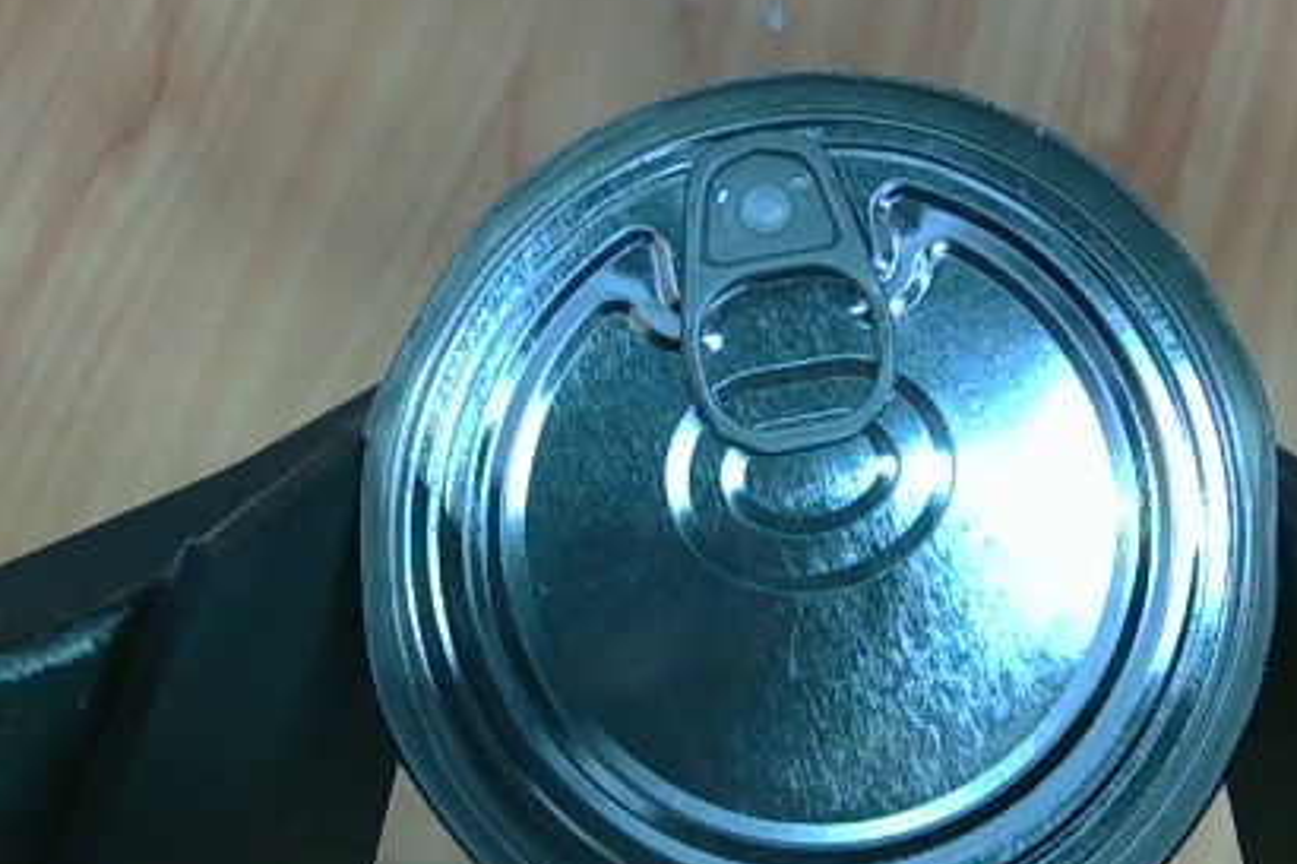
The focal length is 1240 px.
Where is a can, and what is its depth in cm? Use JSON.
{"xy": [824, 460], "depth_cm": 10.7}
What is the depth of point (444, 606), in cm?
10.4
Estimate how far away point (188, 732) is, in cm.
8.3
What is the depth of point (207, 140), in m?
0.228
